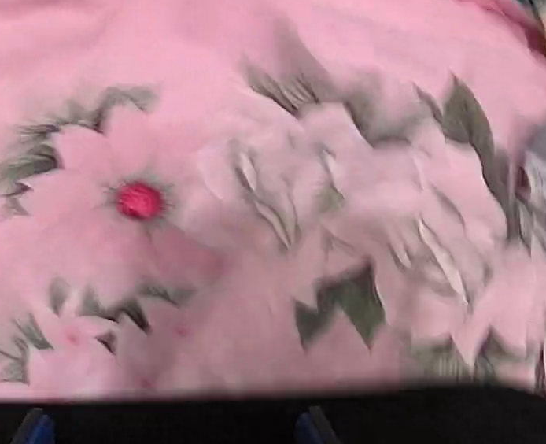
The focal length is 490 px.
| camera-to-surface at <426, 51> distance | 24.7 centimetres. |
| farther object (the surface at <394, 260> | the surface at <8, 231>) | The surface at <394, 260>. |
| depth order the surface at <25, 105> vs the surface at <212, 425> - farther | The surface at <25, 105>. |
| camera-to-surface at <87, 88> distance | 17.5 centimetres. |
